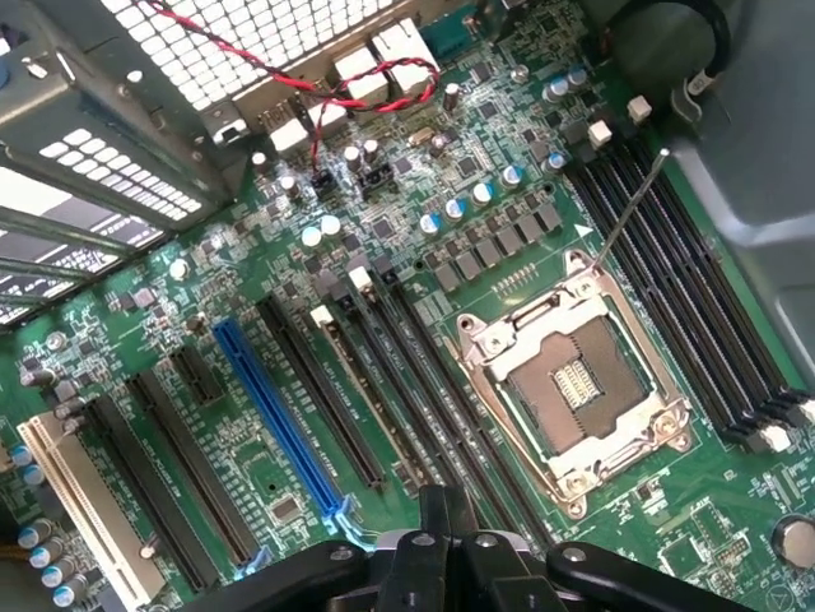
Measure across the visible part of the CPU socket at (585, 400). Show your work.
Real span ~ 8.3 cm
Edges: (528, 305), (625, 467)
Span in the image = sqrt((625 - 528)**2 + (467 - 305)**2) = 189 px
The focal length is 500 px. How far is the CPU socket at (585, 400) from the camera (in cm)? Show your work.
Depth = focal length * real span / span in the image = 500 * 8.3 / 189 = 22.0 cm
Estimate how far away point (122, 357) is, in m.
0.212
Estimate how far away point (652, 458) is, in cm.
22.4
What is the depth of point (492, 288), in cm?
22.1
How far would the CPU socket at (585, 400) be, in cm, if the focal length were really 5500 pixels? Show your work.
Depth = focal length * real span / span in the image = 5500 * 8.3 / 189 = 241.5 cm
